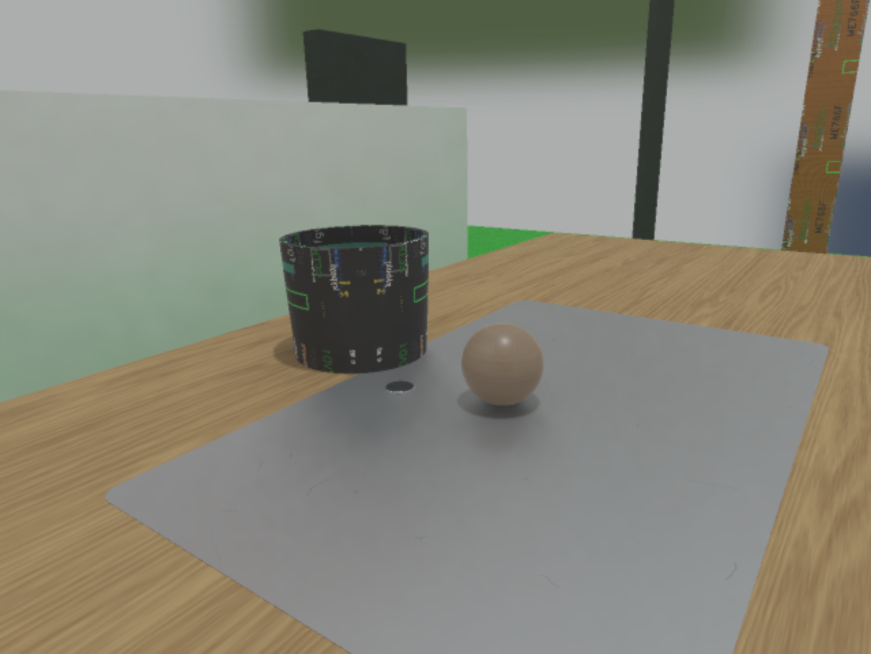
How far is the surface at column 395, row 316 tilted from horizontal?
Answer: 87 degrees
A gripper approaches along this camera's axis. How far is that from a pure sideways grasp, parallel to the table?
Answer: 17 degrees
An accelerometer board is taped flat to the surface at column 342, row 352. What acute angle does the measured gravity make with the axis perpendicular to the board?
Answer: 87 degrees
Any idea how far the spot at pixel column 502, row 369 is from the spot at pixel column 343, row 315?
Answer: 16.7 cm
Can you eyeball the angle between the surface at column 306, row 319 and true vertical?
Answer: 3 degrees
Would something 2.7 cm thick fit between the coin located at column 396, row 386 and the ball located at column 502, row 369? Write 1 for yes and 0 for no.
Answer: 1
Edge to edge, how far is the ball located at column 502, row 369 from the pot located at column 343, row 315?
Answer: 8.7 cm
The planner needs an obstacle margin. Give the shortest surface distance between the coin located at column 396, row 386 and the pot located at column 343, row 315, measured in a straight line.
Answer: 3.4 cm
